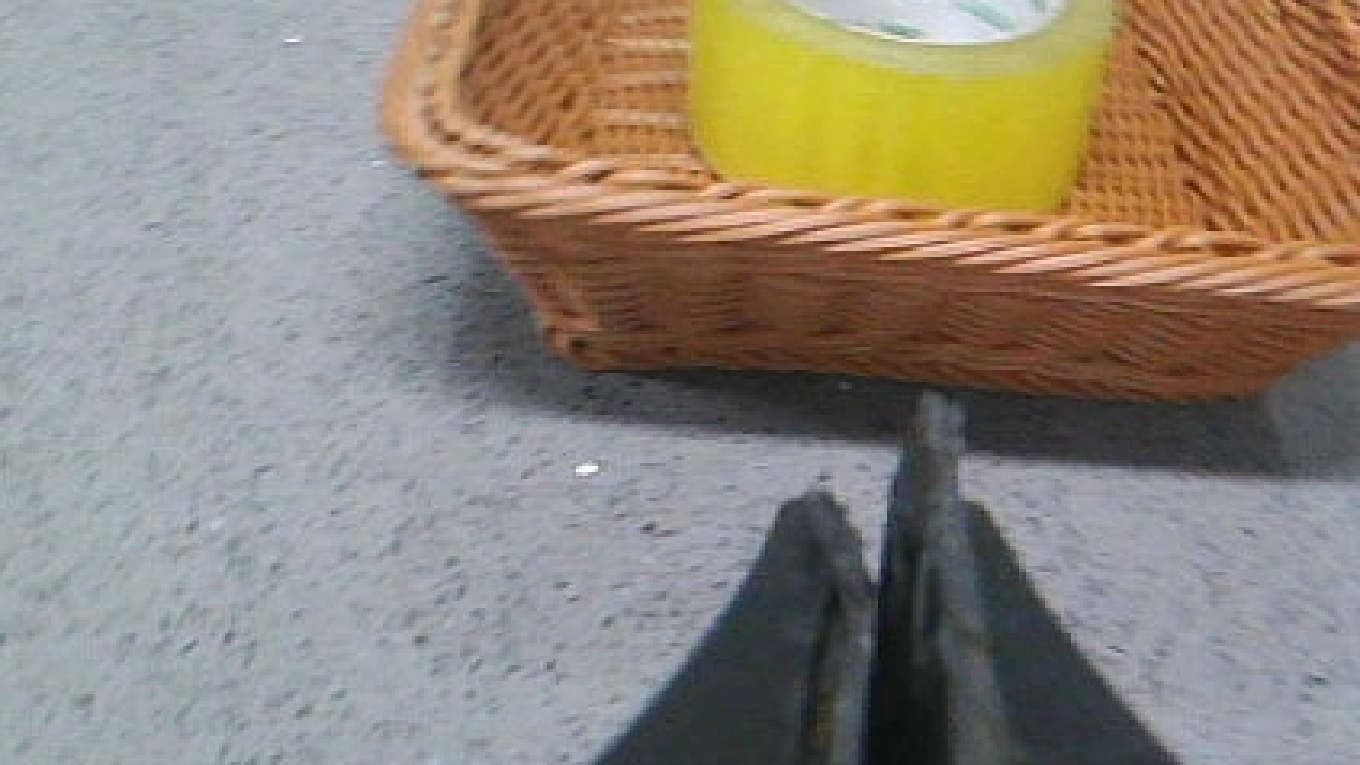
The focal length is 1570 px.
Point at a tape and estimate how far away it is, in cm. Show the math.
Pixel: (837, 69)
Edge pixels: (691, 19), (1103, 63)
Size in pixels = sqrt((1103 - 691)^2 + (63 - 19)^2) = 414 px
Physical size ≈ 10.4 cm
Distance = focal length * physical size / size in pixels = 1570 * 10.4 / 414 = 39.4 cm
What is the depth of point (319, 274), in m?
0.376
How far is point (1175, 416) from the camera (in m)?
0.380
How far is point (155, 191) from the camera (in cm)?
39.2
